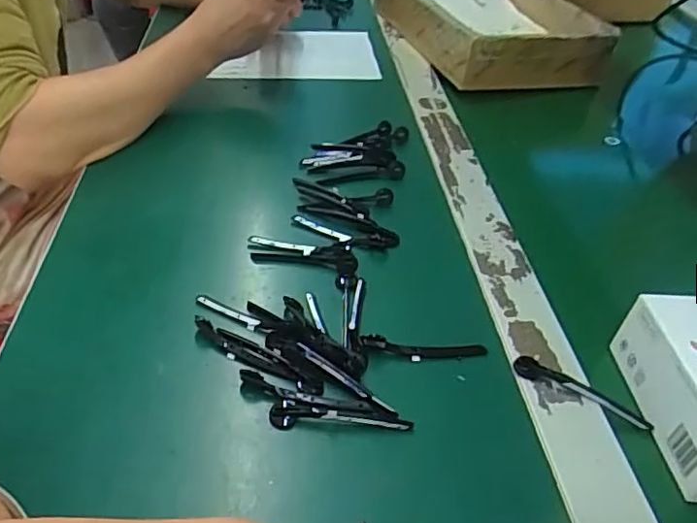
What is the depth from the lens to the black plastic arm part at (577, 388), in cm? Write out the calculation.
Edge pixels: (513, 361), (652, 430)
True size across the line of sight ≈ 8.6 cm
Size in pixels = √((652 - 513)² + (430 - 361)²) = 155 px
Focal length ≈ 580 px
Distance from the camera = focal length × true size / size in pixels = 580 × 8.6 / 155 = 32.2 cm
